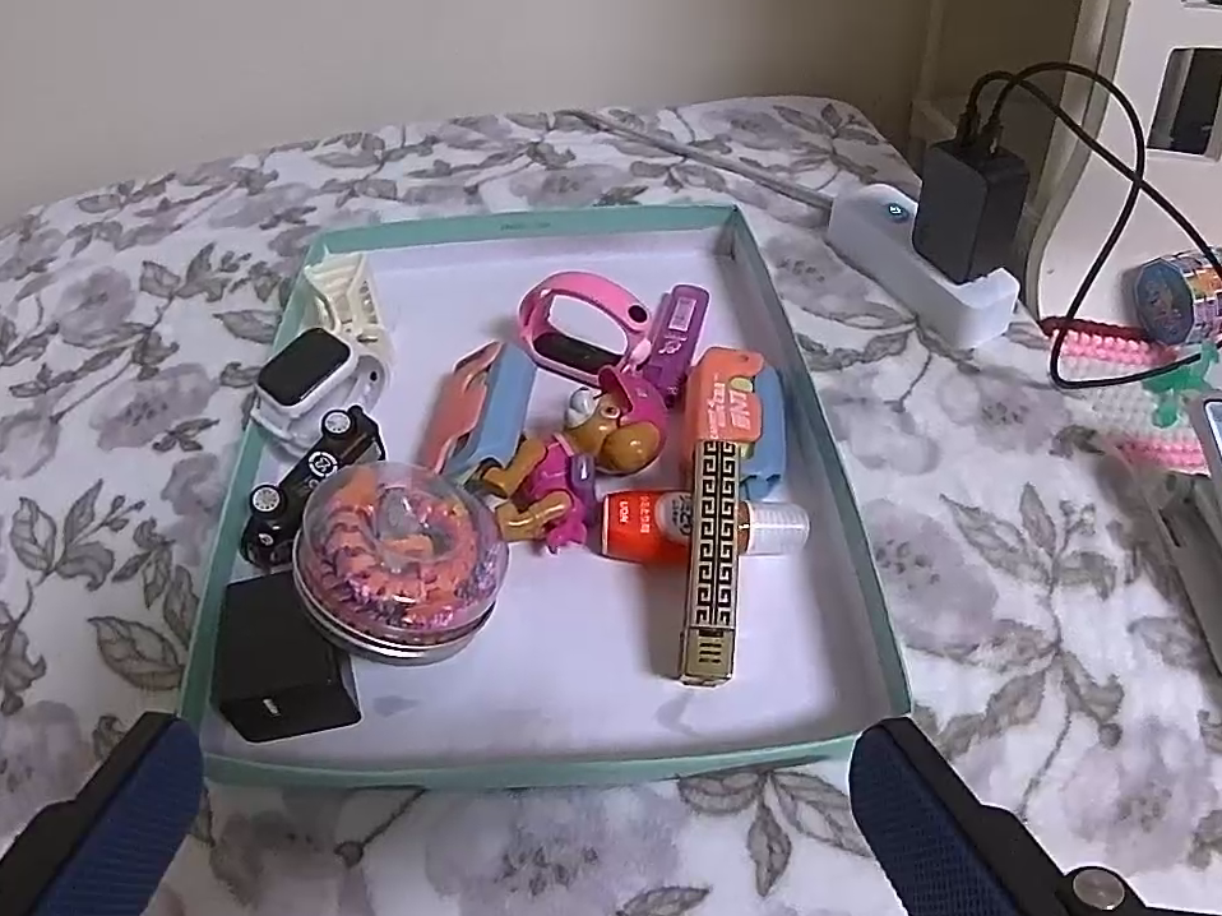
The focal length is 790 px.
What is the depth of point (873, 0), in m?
0.509
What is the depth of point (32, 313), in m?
0.449
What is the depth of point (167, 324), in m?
0.421
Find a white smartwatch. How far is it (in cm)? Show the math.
Pixel: (316, 376)
Edges: (288, 443), (343, 339)
Span in the image = √((343 − 288)² + (443 − 339)²) = 118 px
True span ≈ 4.7 cm
Distance = focal length × true span / span in the image = 790 × 4.7 / 118 = 31.5 cm
